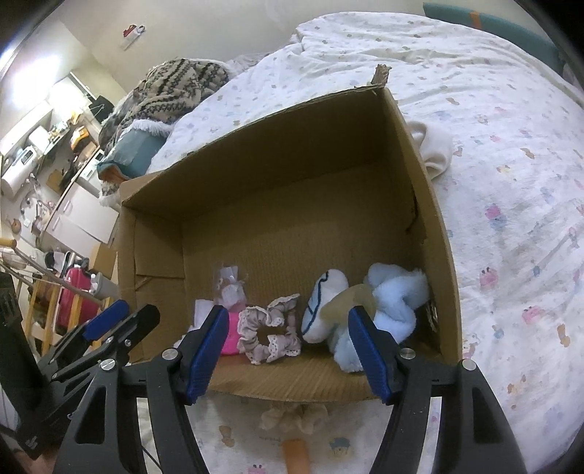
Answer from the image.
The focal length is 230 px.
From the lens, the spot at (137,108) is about 19.0 inches away.
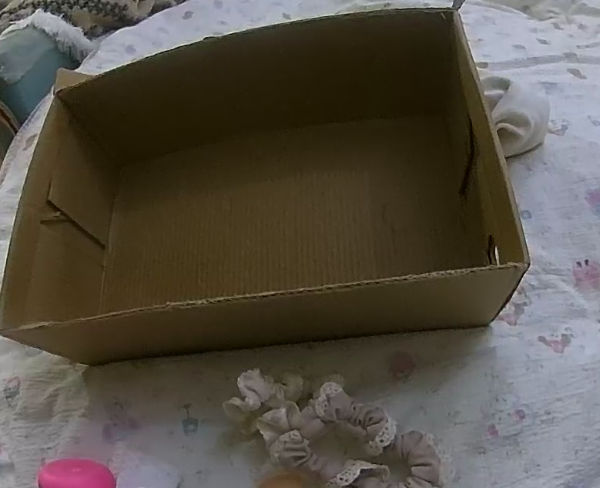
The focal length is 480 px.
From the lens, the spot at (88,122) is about 13.2 inches away.
